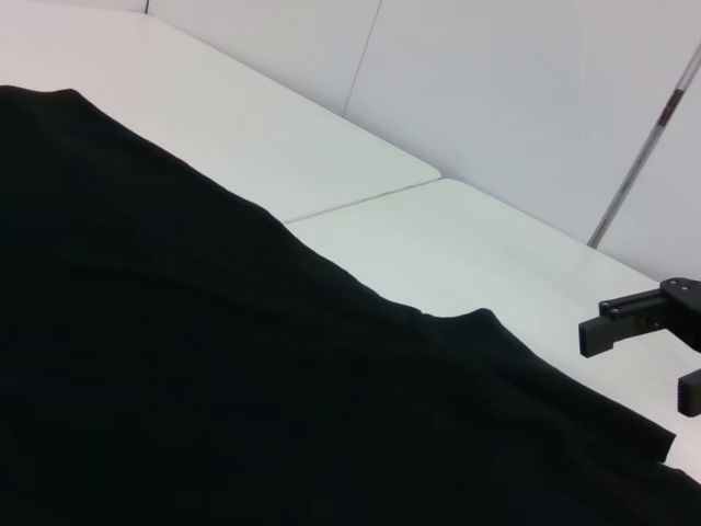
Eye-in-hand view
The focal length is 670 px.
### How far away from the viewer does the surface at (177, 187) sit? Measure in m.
The surface at (177, 187) sits about 0.549m away.

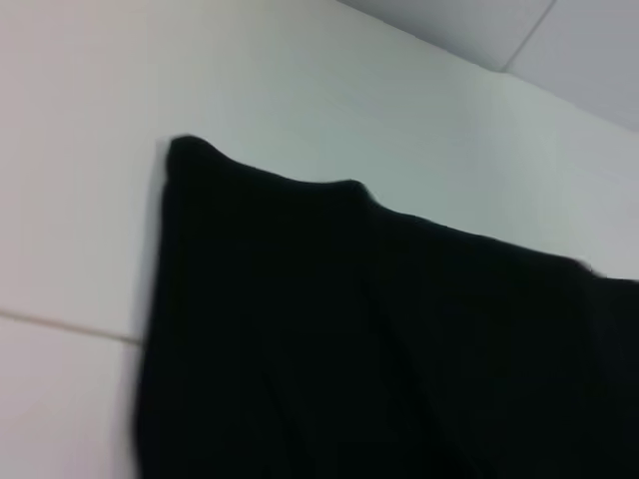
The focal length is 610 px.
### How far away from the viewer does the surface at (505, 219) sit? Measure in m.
The surface at (505, 219) sits about 0.532m away.

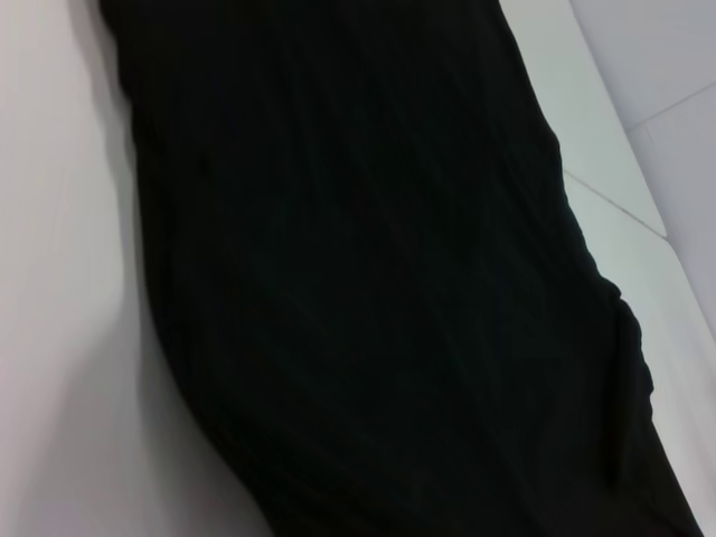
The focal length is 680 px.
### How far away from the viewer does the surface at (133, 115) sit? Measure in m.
The surface at (133, 115) sits about 0.259m away.

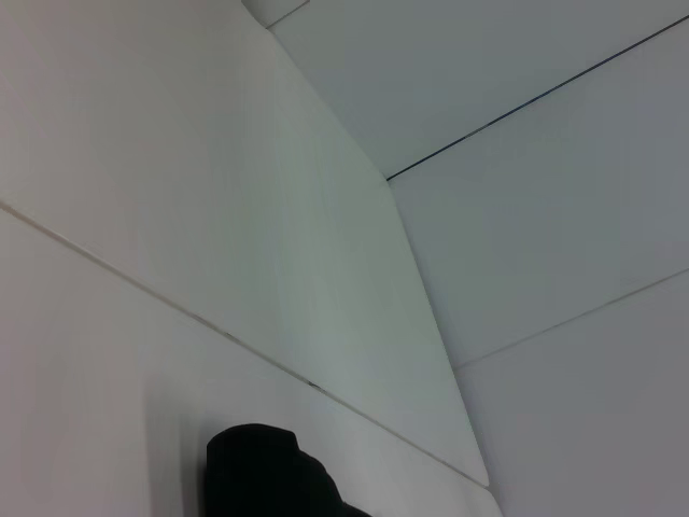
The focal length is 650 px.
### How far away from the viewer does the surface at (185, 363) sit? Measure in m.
The surface at (185, 363) sits about 0.384m away.

